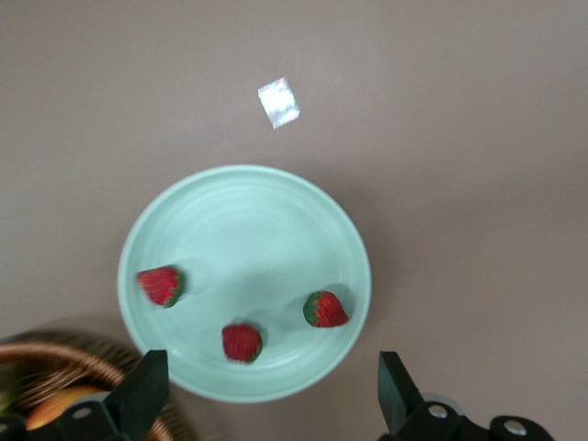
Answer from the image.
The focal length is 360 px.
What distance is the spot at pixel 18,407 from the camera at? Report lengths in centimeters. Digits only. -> 29.7
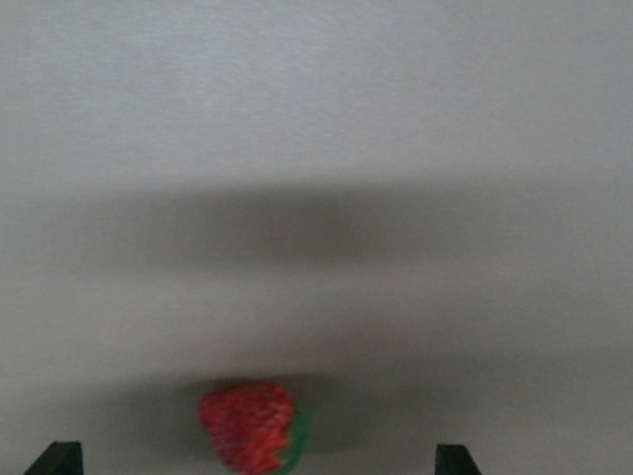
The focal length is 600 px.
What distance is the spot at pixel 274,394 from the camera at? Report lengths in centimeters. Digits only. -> 20.6
